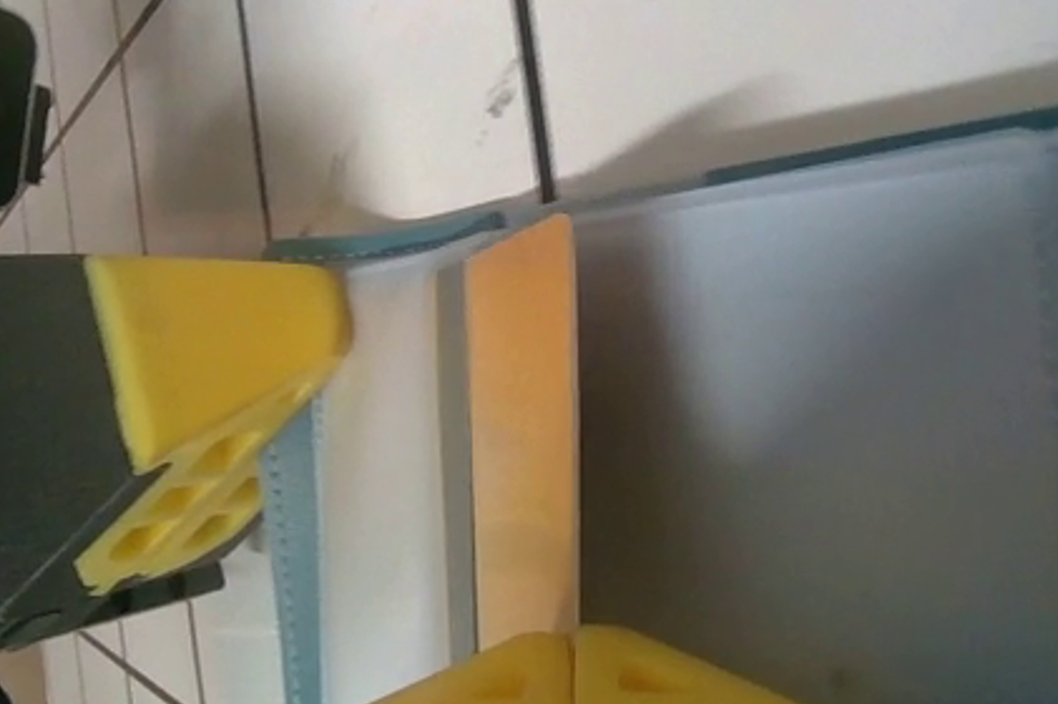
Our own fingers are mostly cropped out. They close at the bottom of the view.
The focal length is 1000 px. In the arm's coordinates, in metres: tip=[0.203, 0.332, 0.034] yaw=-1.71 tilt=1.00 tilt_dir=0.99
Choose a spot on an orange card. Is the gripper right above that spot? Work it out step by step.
Orange card: at (523, 436)
Spot straight below the gripper: (729, 632)
Offset right in the picture ~ -0.019 m
Offset up in the picture ~ 0.020 m
Picture right, in the arm's axes = (cos(yaw), sin(yaw)) = (cos(-1.71), sin(-1.71)) = (-0.139, -0.990)
Picture up, in the arm's axes = (-sin(yaw), cos(yaw)) = (0.990, -0.139)
Move = offset right * picture right + offset up * picture up = -0.019 * (-0.139, -0.990) + 0.020 * (0.990, -0.139) = (0.022, 0.016) m
New position = tip + move = (0.203, 0.332) + (0.022, 0.016) = (0.225, 0.348) m
Distance to move = sqrt(0.022**2 + 0.016**2) = 0.027 m
Lined up (within 0.02 m)? 0.027 >= 0.02, so no
